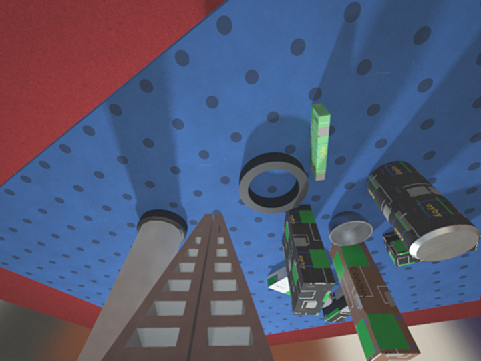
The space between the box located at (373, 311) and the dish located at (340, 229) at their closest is 0.7 centimeters.
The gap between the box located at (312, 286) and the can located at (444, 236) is 8.9 centimeters.
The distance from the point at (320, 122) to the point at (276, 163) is 7.6 centimeters.
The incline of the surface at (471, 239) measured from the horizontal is 0 deg.
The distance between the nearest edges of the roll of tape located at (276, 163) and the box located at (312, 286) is 1.1 centimeters.
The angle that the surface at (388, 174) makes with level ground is 90 deg.
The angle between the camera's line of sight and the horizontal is 51 deg.
